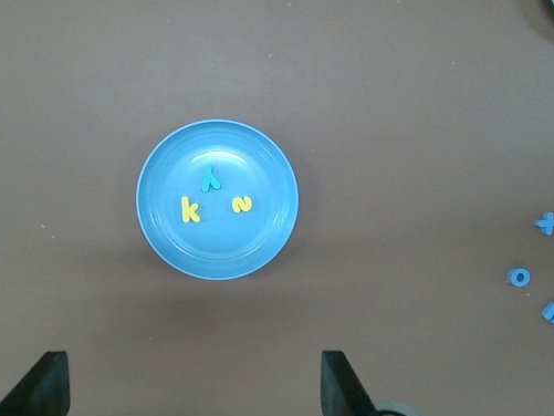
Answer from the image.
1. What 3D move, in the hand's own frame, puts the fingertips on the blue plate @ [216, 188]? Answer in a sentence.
That's 0.0 centimetres to the right, 4.2 centimetres up and 37.9 centimetres forward.
